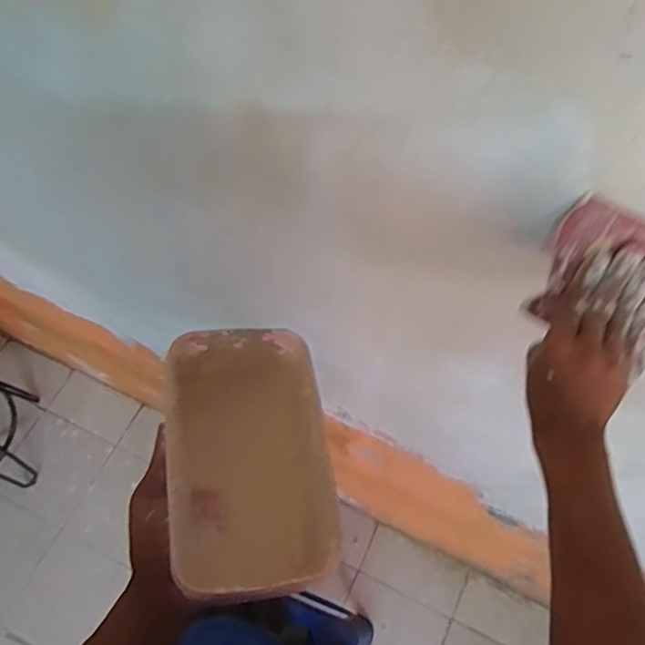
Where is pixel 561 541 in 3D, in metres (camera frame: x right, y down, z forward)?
(0.169, 0.155, 0.413)

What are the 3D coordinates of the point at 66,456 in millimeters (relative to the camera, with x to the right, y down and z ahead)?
(-850, 445, 1933)

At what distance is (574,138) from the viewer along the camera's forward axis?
1.279 feet

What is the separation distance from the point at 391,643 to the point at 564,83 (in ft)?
5.592

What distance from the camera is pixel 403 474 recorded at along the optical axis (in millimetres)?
1711

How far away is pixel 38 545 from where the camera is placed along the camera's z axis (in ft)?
5.956

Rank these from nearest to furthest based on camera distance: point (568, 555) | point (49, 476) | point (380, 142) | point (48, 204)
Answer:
point (568, 555), point (380, 142), point (48, 204), point (49, 476)

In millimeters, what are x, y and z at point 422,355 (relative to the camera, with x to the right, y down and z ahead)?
(141, 47, 824)

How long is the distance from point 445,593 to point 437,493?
293 millimetres

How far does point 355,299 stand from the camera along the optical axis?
726 mm

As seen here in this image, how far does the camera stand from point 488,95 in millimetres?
390

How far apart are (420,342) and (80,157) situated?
983 millimetres

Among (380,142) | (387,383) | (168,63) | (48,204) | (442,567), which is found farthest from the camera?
(442,567)

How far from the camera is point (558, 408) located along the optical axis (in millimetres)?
429

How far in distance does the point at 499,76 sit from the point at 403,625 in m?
1.682

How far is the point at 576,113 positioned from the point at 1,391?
1.965 m

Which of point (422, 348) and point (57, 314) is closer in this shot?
point (422, 348)

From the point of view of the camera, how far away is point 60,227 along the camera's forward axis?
147.6 cm

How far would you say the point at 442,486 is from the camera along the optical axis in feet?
5.557

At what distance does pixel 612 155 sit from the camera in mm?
389

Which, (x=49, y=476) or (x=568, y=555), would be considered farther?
(x=49, y=476)

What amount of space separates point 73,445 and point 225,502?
1.704 m

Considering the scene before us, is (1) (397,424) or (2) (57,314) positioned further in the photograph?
(2) (57,314)
